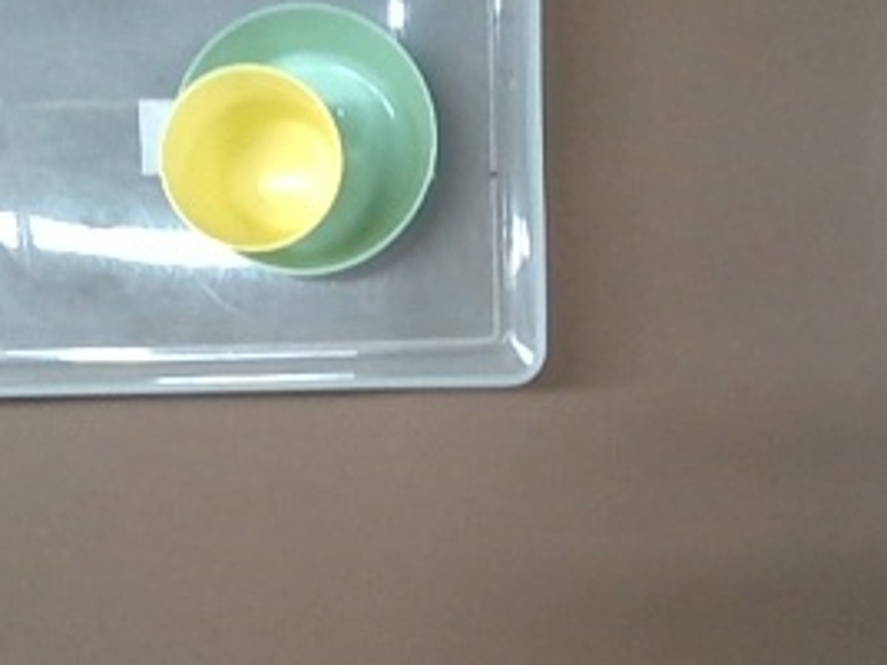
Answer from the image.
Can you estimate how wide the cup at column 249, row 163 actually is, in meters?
0.077 m
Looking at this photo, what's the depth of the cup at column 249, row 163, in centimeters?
55.1 cm
